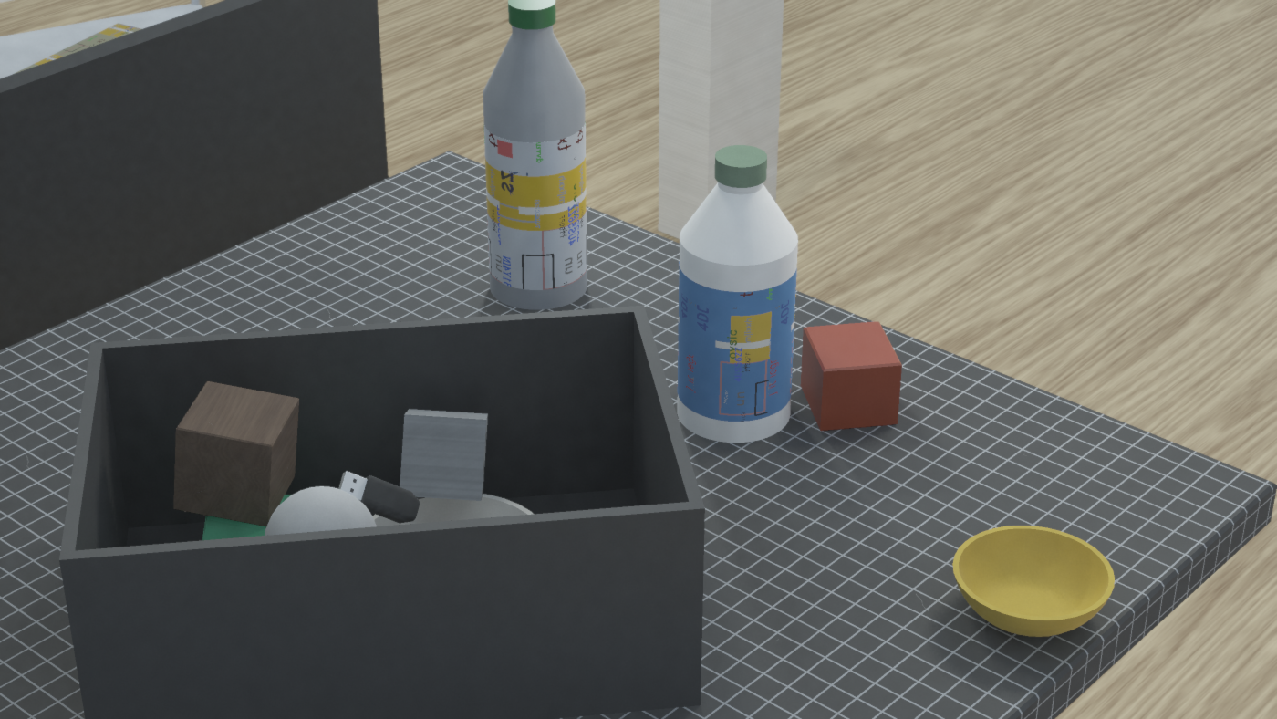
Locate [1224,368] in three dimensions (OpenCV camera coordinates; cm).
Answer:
(75.1, 1.1, 277.9)

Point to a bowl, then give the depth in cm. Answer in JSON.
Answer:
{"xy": [1033, 579], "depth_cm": 117.5}

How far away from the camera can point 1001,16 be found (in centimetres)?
381.9

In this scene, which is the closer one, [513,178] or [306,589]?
[306,589]

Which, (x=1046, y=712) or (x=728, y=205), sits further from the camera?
(x=728, y=205)

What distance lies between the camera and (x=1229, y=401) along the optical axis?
2.708m

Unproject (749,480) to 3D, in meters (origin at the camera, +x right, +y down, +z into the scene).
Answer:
(0.065, 0.071, 1.266)

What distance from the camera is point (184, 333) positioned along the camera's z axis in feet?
4.635

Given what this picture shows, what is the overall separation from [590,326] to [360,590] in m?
0.237

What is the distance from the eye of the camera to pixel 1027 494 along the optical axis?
4.117ft

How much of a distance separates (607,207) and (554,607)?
7.055 ft

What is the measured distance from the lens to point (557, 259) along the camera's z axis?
1.425 metres

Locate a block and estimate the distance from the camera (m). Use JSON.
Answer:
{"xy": [850, 376], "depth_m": 1.294}

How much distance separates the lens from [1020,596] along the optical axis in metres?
1.164

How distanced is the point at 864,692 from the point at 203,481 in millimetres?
354

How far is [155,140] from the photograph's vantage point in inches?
60.72

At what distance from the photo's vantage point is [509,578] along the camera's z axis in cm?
103.4

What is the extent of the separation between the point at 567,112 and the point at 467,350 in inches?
9.67

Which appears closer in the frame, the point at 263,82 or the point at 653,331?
the point at 653,331
